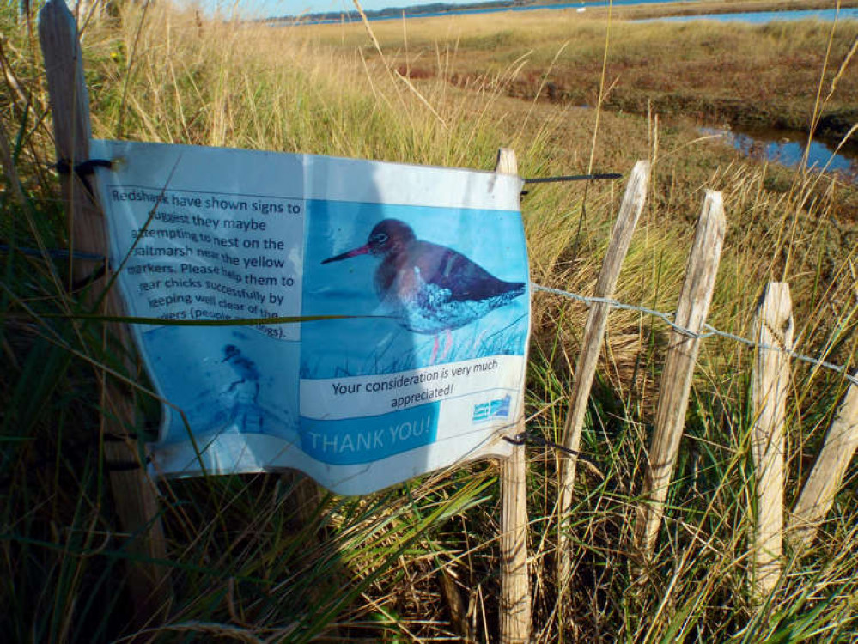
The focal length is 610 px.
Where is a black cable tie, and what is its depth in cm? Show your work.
Location: (573, 178)
Endpoints: (524, 181), (622, 175)
Size in the image = √((622 - 524)² + (181 - 175)²) = 98 px
Actual size ≈ 10.2 cm
Distance from the camera = focal length · actual size / size in the image = 610 · 10.2 / 98 = 63.5 cm
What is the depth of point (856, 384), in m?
0.681
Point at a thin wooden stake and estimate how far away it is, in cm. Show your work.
Location: (592, 353)
Endpoints: (561, 604), (640, 161)
Size in the image = √((640 - 561)² + (604 - 161)²) = 450 px
Actual size ≈ 51.6 cm
Distance from the camera = focal length · actual size / size in the image = 610 · 51.6 / 450 = 69.9 cm
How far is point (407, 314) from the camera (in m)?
0.574
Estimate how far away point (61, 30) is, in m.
0.439
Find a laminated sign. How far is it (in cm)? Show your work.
Location: (349, 292)
Endpoints: (112, 251), (524, 367)
Size in the image = √((524 - 112)² + (367 - 251)²) = 428 px
Actual size ≈ 38.3 cm
Distance from the camera = focal length · actual size / size in the image = 610 · 38.3 / 428 = 54.6 cm
